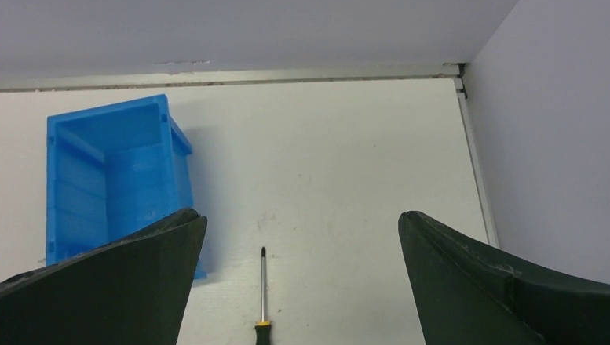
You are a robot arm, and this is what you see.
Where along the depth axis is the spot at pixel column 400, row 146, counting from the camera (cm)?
About 54.8 centimeters.
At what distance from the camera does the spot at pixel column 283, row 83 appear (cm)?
About 58.4 centimeters.
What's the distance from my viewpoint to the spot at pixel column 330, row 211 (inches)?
Maybe 20.2 inches.
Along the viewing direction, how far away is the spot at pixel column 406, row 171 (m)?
Depth: 0.535 meters.
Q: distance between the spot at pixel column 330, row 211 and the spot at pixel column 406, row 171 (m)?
Roughly 0.136 meters in a straight line.
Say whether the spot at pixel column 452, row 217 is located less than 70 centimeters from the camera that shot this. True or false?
True.
